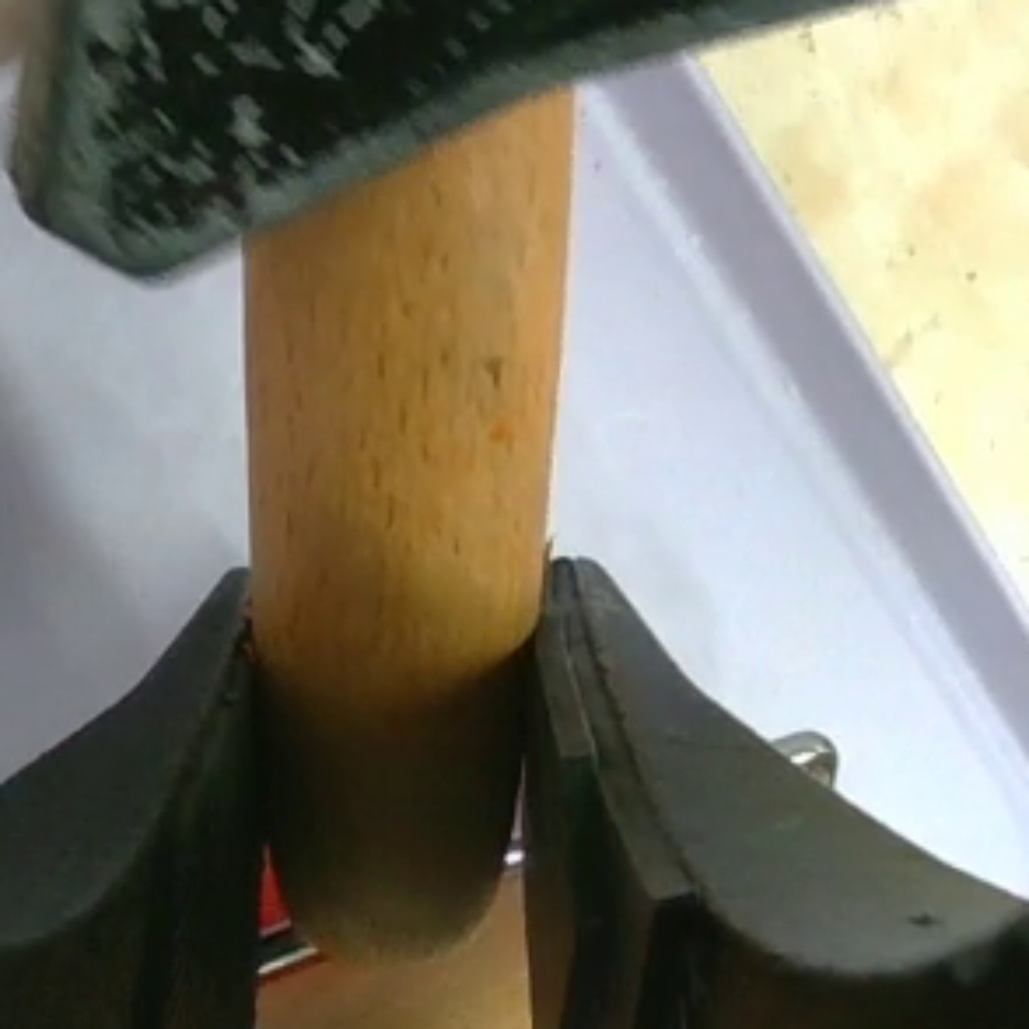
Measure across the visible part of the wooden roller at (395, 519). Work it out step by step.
Physical size: about 2.2 cm
Edge pixels: (253, 510), (542, 530)
Apparent size = sqrt((542 - 253)^2 + (530 - 510)^2) = 290 px
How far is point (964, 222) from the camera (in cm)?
23.6
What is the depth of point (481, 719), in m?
0.120
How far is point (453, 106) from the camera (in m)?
0.085
